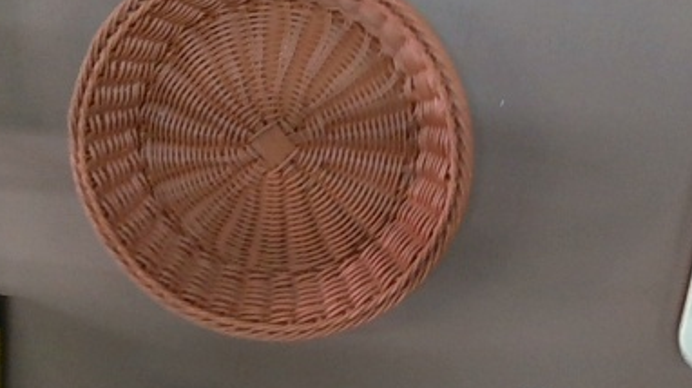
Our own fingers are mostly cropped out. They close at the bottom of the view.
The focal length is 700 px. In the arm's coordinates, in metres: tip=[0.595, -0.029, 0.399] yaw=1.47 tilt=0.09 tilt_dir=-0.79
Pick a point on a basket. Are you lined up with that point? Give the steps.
Basket: pixel (274, 144)
Where the gripper would land: (367, 97)
Gap right in the picture ~ -0.074 m
Gap up in the picture ~ -0.037 m
Picture right, in the arm's axes = (cos(yaw), sin(yaw)) = (cos(1.47), sin(1.47)) = (0.101, 0.995)
Picture up, in the arm's axes = (-sin(yaw), cos(yaw)) = (-0.995, 0.101)
Move = gap right * picture right + gap up * picture up = -0.074 * (0.101, 0.995) + (-0.037) * (-0.995, 0.101) = (0.029, -0.077) m
Target = tip + move = (0.595, -0.029) + (0.029, -0.077) = (0.624, -0.106) m
Length of the move = sqrt(0.029**2 + (-0.077)**2) = 0.082 m
Lined up (within 0.02 m)? 0.082 >= 0.02, so no
